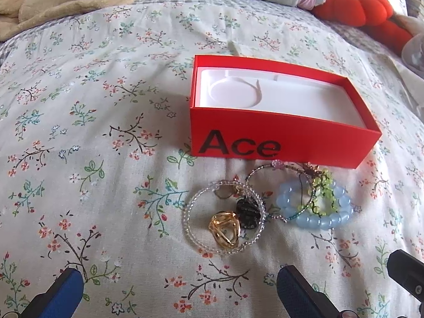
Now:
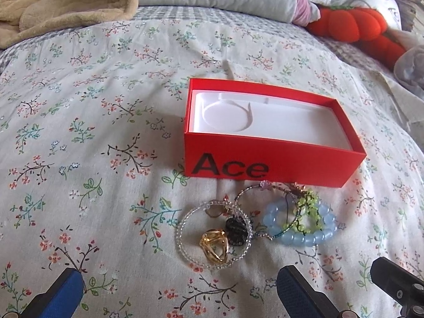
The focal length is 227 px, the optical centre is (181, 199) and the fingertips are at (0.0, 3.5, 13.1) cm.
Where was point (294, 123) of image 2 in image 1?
[305, 100]
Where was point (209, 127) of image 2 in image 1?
[216, 103]
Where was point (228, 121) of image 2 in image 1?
[236, 98]
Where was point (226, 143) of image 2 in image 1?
[235, 119]
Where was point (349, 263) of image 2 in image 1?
[366, 248]
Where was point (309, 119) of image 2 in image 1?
[320, 97]
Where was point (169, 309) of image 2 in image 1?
[176, 298]
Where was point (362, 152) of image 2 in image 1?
[376, 130]
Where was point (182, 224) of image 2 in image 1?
[190, 206]
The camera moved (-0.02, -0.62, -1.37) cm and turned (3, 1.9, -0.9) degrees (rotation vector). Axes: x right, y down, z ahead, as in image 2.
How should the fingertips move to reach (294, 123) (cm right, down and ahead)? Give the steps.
In image 1: (305, 100)
Lens distortion: too large to triangulate
Depth ≈ 21.0 cm
Right of the camera ≈ 12.0 cm
Down from the camera ≈ -8.1 cm
Offset = (right, down, depth) - fingertips = (12.0, -8.1, 21.0) - (0.0, 3.5, 13.1) = (12.0, -11.6, 7.9) cm
If I closed now, would that point be between the fingertips? no
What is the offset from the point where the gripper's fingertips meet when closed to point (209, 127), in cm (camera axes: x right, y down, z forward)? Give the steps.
In image 1: (216, 103)
Lens distortion: small
Corrected for the turn = (216, 103) rotated by (-3, -1.9, 0.9) degrees = (209, 118)
Disparity in y = 118 - 127 = -9 px, too small to triangulate
Depth ≈ 20.8 cm
Right of the camera ≈ 2.7 cm
Down from the camera ≈ -6.9 cm
Offset = (right, down, depth) - fingertips = (2.7, -6.9, 20.8) - (0.0, 3.5, 13.1) = (2.7, -10.4, 7.7) cm
If I closed now, would that point be between the fingertips? no
